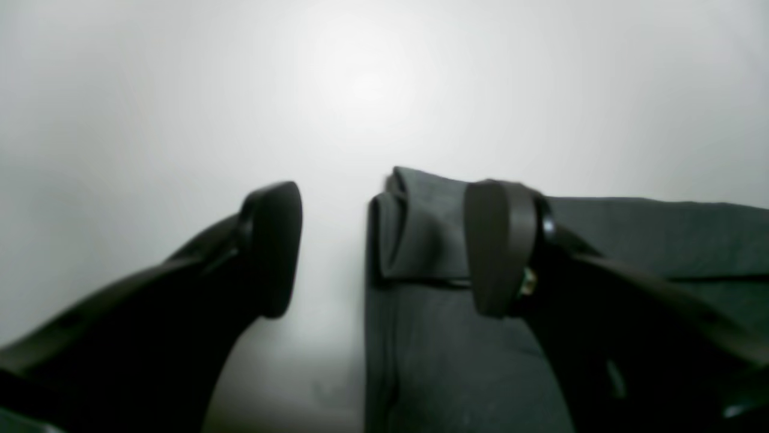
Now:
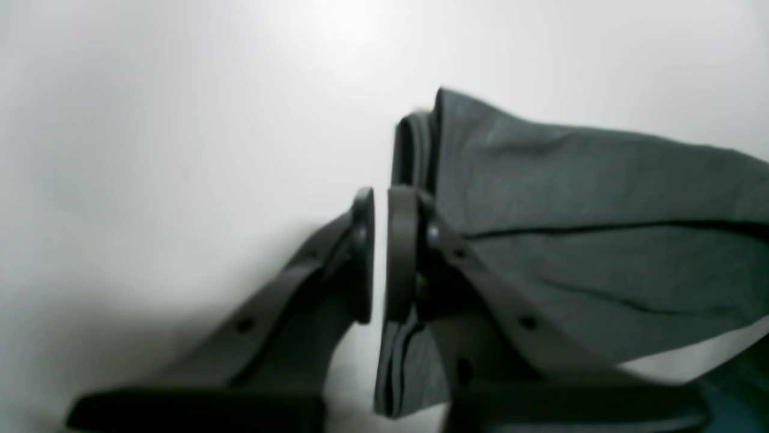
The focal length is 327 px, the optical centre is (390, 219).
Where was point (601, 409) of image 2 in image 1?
on the gripper
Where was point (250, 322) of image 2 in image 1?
on the gripper
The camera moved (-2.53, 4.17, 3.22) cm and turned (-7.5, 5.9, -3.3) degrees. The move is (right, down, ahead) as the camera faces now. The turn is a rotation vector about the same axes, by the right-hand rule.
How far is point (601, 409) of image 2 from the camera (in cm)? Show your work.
Same point in image 1: it moves with the camera, so can't triangulate
Estimated depth: about 3.9 cm
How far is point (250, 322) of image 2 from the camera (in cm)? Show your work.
Same point in image 1: it moves with the camera, so can't triangulate
Estimated depth: about 6.3 cm
